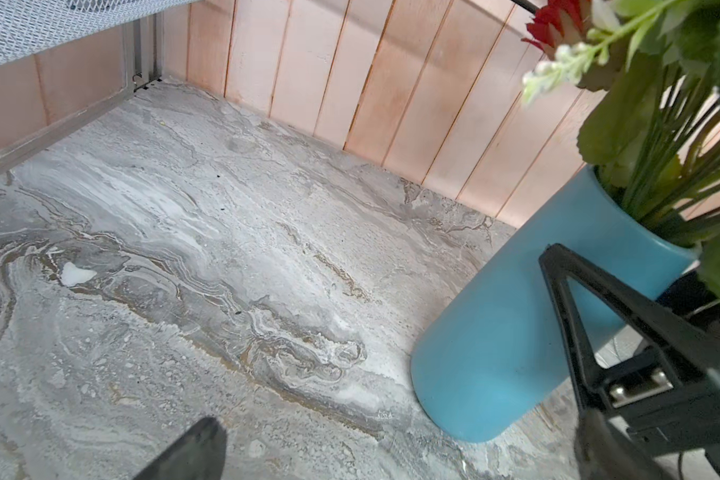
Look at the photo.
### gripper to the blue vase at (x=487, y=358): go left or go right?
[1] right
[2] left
1

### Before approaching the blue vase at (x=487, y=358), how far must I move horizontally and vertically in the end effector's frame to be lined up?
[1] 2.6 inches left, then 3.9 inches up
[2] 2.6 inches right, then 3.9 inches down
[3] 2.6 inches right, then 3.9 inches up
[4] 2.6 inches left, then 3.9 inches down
2

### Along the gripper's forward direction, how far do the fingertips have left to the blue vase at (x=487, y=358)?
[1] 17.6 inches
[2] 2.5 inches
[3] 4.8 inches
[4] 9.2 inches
3

